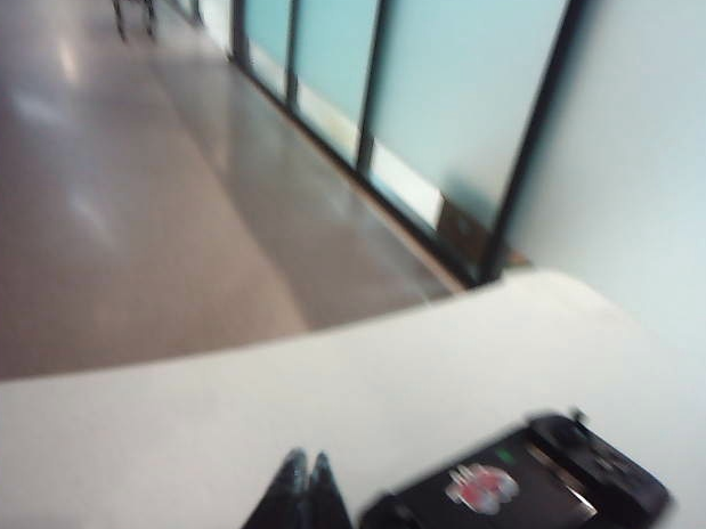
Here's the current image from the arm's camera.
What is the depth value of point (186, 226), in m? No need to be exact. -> about 2.3 metres
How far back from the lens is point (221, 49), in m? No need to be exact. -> about 4.8 metres
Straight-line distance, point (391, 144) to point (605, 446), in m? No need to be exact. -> about 2.3 metres
